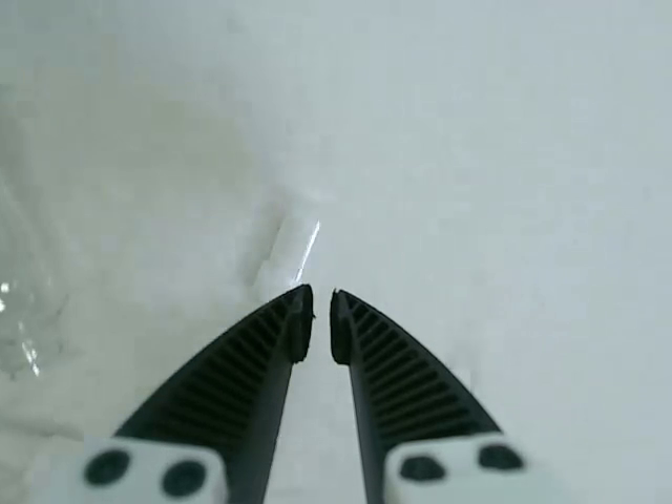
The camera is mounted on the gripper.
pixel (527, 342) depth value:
19.0 cm.
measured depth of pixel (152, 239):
17.7 cm.
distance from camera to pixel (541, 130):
16.7 cm.
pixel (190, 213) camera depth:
17.4 cm.
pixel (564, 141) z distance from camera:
16.8 cm.
